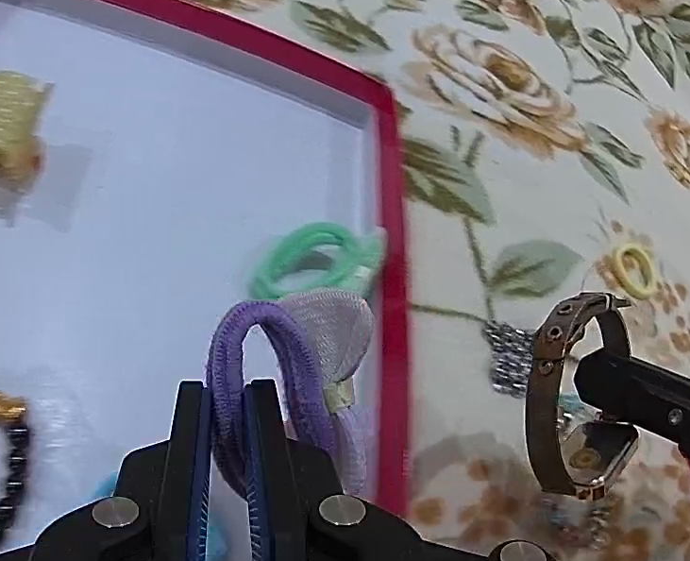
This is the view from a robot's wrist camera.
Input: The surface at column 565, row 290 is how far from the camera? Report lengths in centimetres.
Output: Around 30.9 centimetres.
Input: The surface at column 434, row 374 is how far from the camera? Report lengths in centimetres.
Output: Around 24.0 centimetres.
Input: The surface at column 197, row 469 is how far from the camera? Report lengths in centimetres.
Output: Around 9.2 centimetres.
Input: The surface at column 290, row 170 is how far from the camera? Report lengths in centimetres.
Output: Around 25.9 centimetres.
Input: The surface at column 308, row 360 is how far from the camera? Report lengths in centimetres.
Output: Around 12.5 centimetres.
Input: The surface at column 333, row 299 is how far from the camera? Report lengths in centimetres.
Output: Around 12.8 centimetres.
